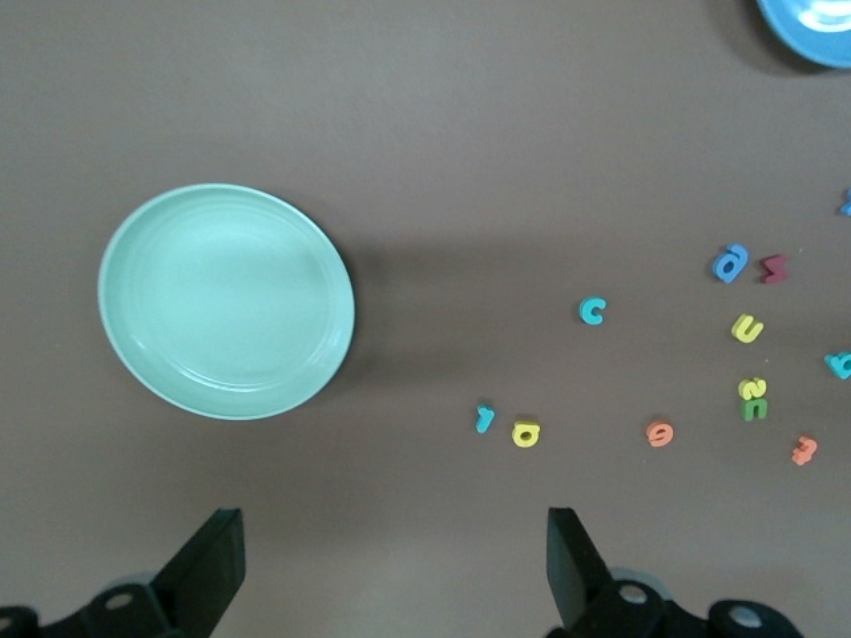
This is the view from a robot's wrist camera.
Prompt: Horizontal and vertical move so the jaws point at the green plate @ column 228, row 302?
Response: Left 0.160 m; up 0.057 m.

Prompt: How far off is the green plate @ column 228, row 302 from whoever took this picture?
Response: Around 0.432 m.

